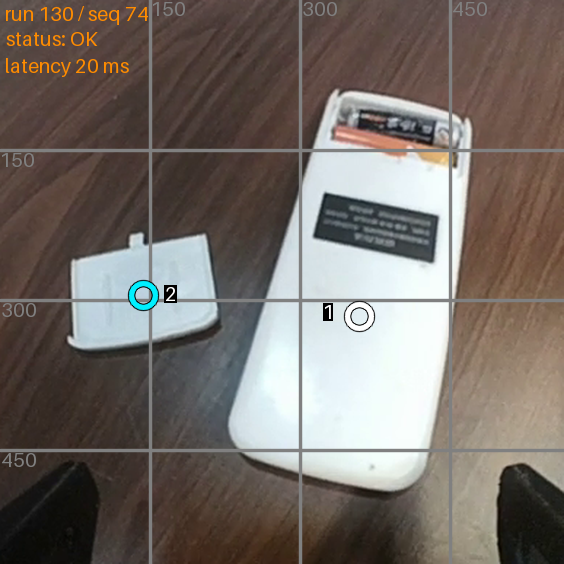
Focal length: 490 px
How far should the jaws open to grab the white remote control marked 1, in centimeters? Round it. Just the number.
5
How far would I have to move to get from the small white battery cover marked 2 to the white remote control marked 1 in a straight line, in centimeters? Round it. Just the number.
7
